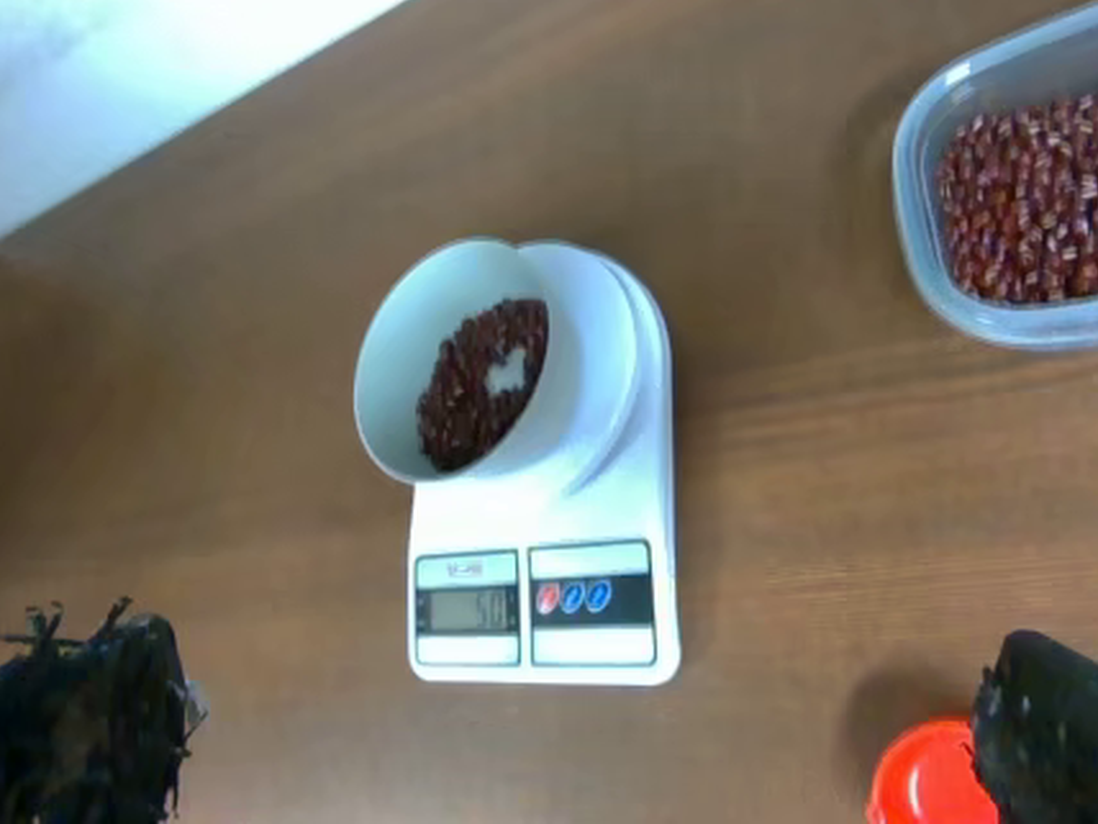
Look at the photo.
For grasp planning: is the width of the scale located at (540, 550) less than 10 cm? Nope
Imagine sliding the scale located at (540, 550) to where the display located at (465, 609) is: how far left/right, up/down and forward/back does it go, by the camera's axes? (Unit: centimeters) Left: 3.9 cm, down: 3.4 cm and forward: 1.6 cm
